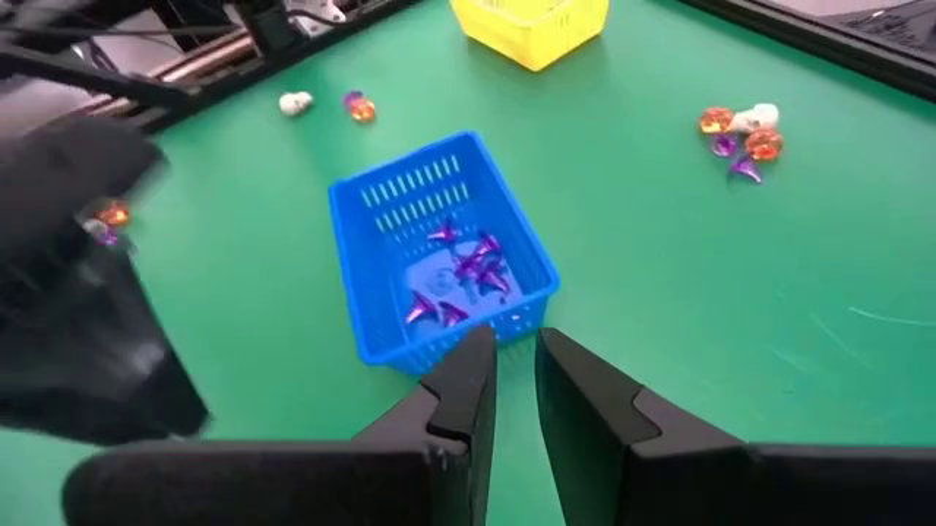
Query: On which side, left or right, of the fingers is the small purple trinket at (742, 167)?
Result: right
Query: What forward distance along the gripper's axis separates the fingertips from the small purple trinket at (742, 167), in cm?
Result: 24.2
